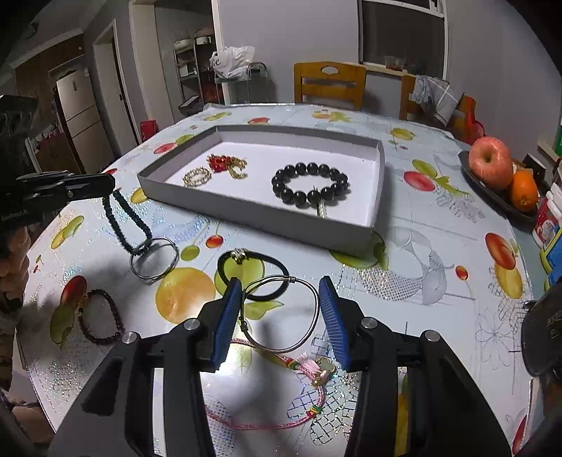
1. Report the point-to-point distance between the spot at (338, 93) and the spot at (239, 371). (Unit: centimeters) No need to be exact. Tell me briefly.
Straight line: 124 cm.
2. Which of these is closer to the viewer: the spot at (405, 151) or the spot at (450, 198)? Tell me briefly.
The spot at (450, 198).
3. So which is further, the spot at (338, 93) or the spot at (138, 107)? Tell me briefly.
It would be the spot at (138, 107).
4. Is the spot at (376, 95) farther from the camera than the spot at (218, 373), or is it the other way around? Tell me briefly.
The spot at (376, 95) is the farther one.
